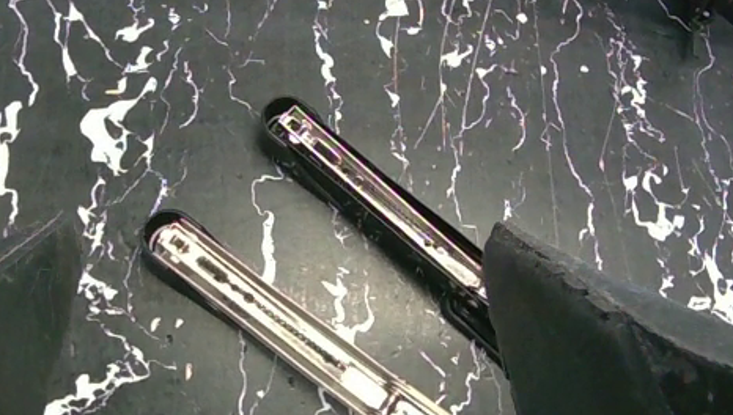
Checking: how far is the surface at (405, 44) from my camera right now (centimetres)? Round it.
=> Looks like 40 cm.
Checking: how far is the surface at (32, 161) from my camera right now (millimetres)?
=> Roughly 341 mm.
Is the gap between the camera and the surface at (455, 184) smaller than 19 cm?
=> no
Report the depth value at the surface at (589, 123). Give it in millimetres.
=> That's 418 mm.
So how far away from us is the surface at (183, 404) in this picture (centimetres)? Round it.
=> The surface at (183, 404) sits about 33 cm away.
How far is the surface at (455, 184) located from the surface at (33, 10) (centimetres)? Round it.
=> ~26 cm
